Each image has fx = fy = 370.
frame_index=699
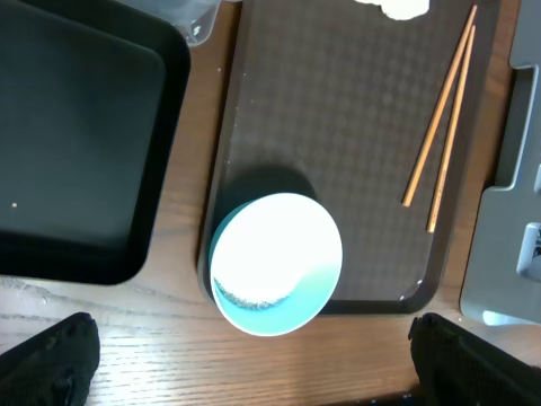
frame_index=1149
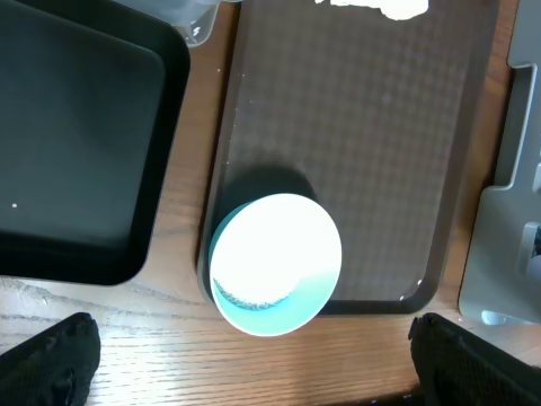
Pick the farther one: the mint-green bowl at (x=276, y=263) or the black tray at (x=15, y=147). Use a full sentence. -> Of the mint-green bowl at (x=276, y=263) and the black tray at (x=15, y=147), the more remote from the camera is the mint-green bowl.
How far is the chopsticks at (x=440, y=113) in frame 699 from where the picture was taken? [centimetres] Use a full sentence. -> The chopsticks at (x=440, y=113) in frame 699 sits 41.5 cm from the camera.
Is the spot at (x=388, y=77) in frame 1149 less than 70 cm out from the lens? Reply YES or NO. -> YES
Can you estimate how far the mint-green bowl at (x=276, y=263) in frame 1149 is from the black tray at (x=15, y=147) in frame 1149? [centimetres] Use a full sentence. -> A string stretched from the black tray at (x=15, y=147) in frame 1149 to the mint-green bowl at (x=276, y=263) in frame 1149 would measure 22.5 cm.
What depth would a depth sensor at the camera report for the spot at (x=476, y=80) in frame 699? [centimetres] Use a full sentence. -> Looking through the camera, the spot at (x=476, y=80) in frame 699 is about 43.4 cm away.
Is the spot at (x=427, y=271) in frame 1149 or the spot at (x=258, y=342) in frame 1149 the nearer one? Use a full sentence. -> Between the spot at (x=427, y=271) in frame 1149 and the spot at (x=258, y=342) in frame 1149, the one closer to the camera is the spot at (x=258, y=342) in frame 1149.
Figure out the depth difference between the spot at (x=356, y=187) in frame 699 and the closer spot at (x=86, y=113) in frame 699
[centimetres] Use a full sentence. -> Relative to the camera, the spot at (x=356, y=187) in frame 699 is deeper than the spot at (x=86, y=113) in frame 699 by 11.9 cm.
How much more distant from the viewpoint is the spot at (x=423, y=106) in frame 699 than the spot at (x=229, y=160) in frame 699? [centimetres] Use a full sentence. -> The front-to-back separation from the spot at (x=229, y=160) in frame 699 back to the spot at (x=423, y=106) in frame 699 is 9.2 cm.
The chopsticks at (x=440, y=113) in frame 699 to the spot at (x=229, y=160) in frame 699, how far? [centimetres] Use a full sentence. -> The real-world distance between the chopsticks at (x=440, y=113) in frame 699 and the spot at (x=229, y=160) in frame 699 is approximately 25.4 cm.
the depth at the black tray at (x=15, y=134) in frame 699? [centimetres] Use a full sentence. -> Seen from the camera, the black tray at (x=15, y=134) in frame 699 lies at a depth of 24.4 cm.
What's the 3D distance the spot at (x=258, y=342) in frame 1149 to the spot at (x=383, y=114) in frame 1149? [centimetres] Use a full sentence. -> Measured point to point, the spot at (x=258, y=342) in frame 1149 and the spot at (x=383, y=114) in frame 1149 are 26.3 cm apart.
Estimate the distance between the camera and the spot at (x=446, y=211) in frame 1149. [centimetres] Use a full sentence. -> The spot at (x=446, y=211) in frame 1149 sits 43.9 cm from the camera.
